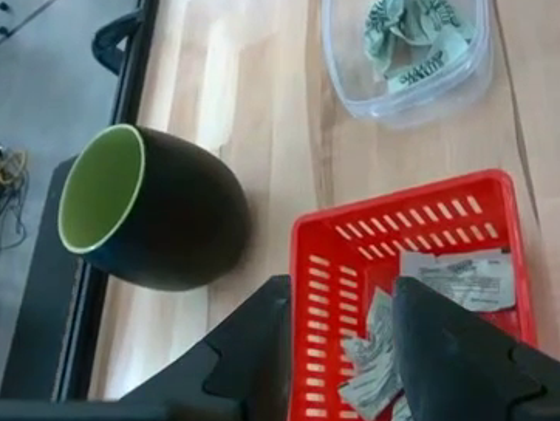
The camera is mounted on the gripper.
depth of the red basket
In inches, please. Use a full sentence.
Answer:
The picture puts the red basket at a depth of 10.6 inches.
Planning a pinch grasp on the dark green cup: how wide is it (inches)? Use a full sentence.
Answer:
The dark green cup has a width of 5.1 inches.
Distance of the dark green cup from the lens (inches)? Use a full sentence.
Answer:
The dark green cup has a depth from the camera of 11.3 inches.
